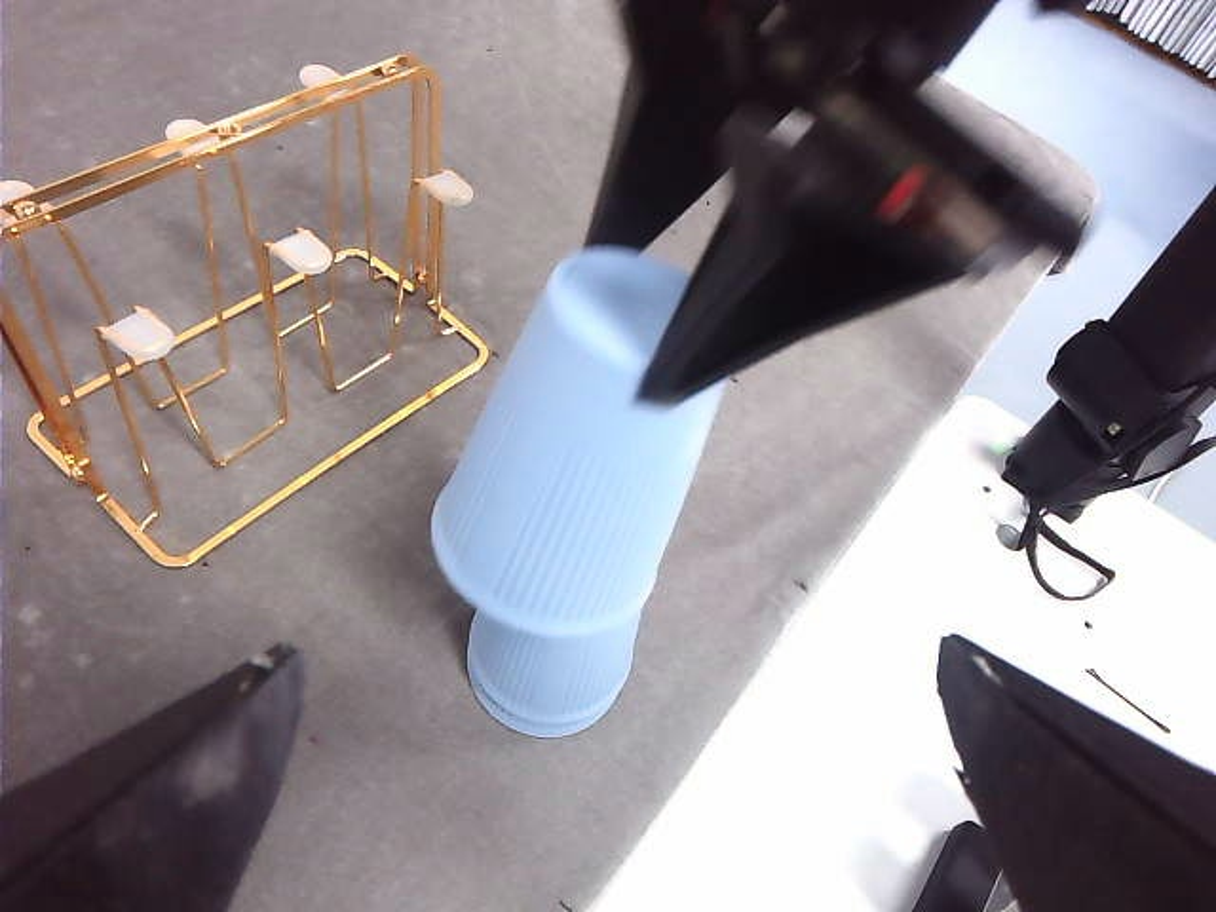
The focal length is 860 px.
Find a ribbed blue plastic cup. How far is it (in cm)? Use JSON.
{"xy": [559, 504], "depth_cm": 27.7}
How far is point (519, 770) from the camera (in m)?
0.423
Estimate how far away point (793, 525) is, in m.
0.542
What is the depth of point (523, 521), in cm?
28.6
